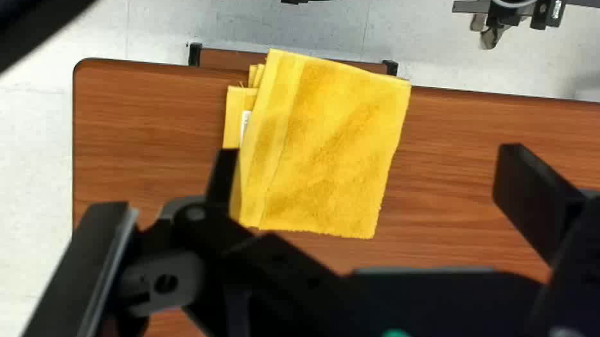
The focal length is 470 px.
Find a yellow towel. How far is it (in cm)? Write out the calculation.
Position in the image: (320, 140)
Edges: (297, 229), (339, 63)
Size in pixels = √((339 - 297)² + (229 - 63)²) = 171 px
True size ≈ 17.4 cm
Depth = focal length · true size / size in pixels = 470 · 17.4 / 171 = 47.8 cm
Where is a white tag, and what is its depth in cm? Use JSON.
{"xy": [246, 112], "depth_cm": 45.5}
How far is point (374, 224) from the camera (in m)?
0.495
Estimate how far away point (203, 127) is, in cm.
47.9
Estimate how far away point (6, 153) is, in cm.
120.9
